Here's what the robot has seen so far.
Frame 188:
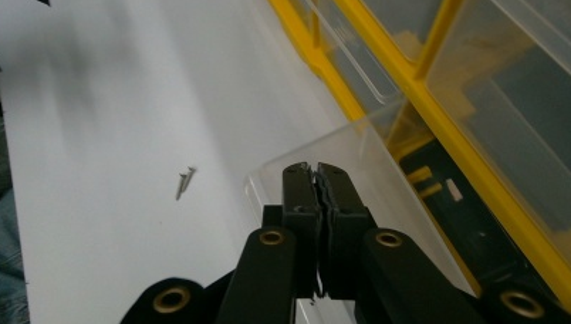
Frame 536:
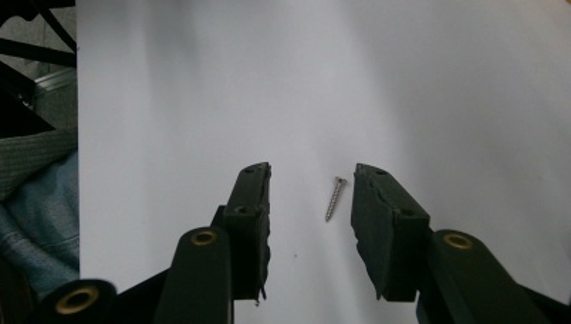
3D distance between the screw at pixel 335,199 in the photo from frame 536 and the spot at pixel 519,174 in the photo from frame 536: 92 mm
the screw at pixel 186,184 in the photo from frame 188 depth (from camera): 288 mm
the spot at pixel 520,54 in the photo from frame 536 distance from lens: 177 mm
